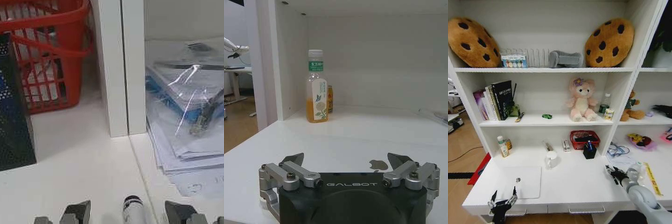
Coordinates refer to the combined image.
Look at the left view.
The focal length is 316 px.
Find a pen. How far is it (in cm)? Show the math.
Position in the image: (134, 216)
Edges: (122, 219), (145, 216)
Size in pixels = sqrt((145 - 122)^2 + (219 - 216)^2) = 23 px
True size ≈ 1.7 cm
Depth = focal length * true size / size in pixels = 316 * 1.7 / 23 = 23.4 cm
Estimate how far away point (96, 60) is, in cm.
38.2
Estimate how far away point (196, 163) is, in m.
0.280
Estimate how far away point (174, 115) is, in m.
0.331
